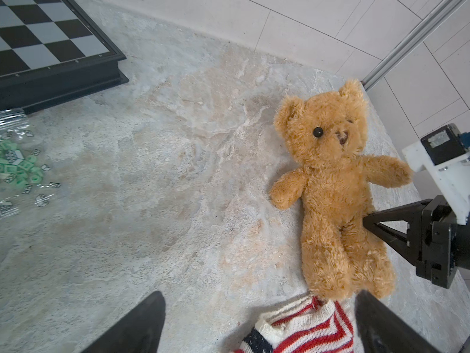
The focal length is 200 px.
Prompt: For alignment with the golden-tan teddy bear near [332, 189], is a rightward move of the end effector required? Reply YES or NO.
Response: YES.

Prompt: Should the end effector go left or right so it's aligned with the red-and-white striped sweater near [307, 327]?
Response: Right.

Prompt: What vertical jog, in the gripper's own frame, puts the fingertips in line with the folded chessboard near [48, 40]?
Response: 0.130 meters up.

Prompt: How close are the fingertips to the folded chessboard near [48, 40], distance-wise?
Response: About 0.350 meters.

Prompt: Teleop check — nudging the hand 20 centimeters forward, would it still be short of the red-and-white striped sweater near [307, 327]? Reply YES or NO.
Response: NO.

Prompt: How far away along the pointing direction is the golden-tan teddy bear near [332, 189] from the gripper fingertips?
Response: About 0.210 meters.

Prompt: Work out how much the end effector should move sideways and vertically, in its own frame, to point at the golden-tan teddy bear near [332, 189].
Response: 0.118 meters right; 0.053 meters down.

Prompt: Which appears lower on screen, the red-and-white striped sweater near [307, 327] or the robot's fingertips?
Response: The red-and-white striped sweater near [307, 327].

